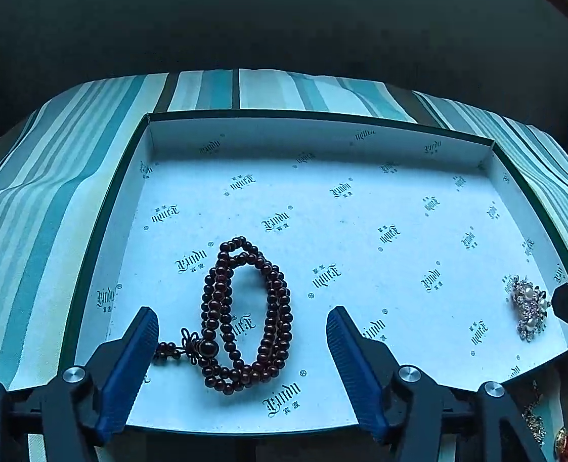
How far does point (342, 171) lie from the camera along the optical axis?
0.795ft

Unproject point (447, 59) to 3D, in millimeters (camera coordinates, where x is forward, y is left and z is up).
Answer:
(615, -422, 420)

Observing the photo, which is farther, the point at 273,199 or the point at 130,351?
the point at 273,199

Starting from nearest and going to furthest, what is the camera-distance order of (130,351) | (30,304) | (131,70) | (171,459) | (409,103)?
(130,351), (171,459), (30,304), (409,103), (131,70)

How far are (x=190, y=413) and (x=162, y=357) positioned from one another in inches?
1.25

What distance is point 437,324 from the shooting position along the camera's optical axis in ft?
0.546

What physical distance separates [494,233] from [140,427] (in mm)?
279

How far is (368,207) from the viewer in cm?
22.0

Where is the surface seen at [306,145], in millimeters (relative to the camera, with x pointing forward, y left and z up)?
(249, -20, 69)

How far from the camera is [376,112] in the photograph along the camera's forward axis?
331 millimetres

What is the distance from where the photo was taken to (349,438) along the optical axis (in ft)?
0.402

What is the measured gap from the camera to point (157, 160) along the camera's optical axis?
8.99 inches

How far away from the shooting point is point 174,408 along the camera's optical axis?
121 mm

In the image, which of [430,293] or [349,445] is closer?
[349,445]

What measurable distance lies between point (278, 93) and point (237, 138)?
0.129m

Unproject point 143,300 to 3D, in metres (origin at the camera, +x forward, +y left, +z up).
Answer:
(0.154, 0.076, -0.038)

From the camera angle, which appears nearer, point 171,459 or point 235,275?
point 171,459

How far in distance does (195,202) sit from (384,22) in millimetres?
621

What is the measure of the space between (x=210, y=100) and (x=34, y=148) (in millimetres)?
215

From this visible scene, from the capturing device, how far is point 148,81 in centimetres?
36.4

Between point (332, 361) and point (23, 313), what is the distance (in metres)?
0.181

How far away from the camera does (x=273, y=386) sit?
13.5 cm

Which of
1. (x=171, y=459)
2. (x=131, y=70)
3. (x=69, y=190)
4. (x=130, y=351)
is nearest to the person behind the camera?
(x=130, y=351)
